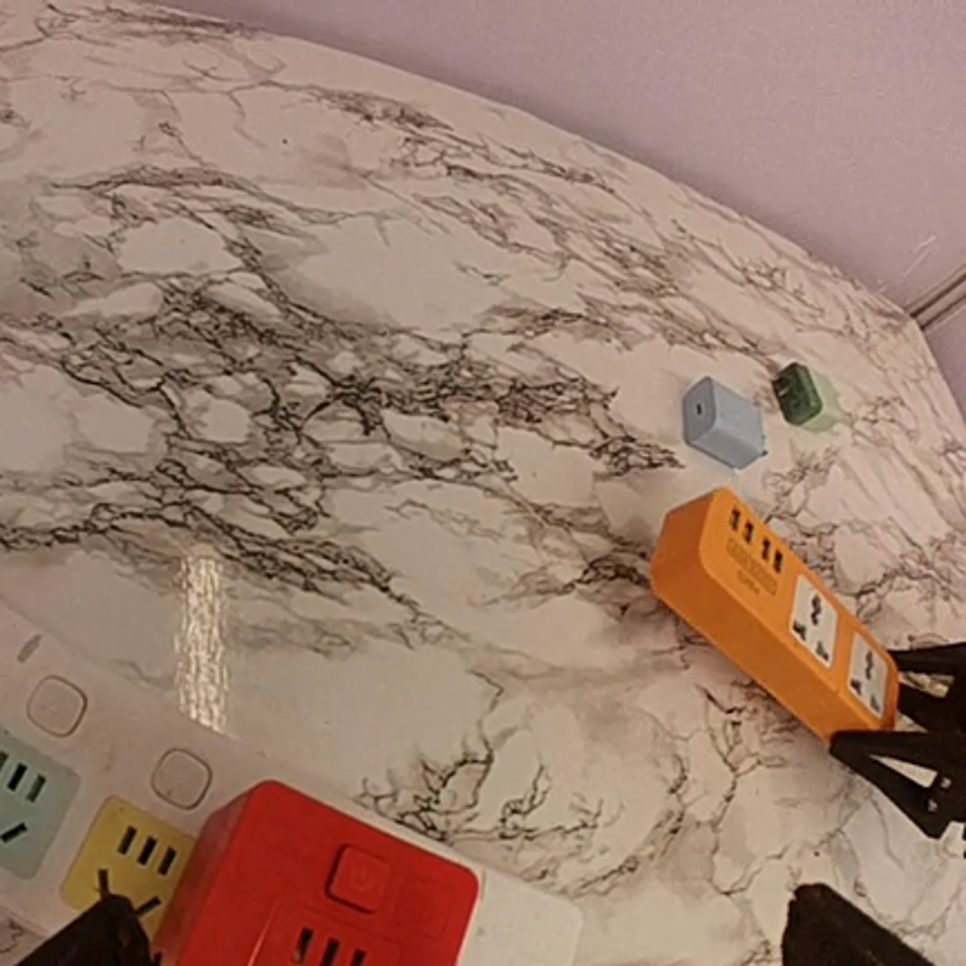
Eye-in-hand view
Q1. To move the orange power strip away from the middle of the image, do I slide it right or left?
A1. right

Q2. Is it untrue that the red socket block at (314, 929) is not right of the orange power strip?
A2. no

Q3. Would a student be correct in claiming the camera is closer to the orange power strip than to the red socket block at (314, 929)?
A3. no

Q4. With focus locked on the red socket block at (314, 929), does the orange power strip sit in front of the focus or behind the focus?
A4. behind the focus

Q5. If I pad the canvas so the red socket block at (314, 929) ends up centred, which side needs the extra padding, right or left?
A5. left

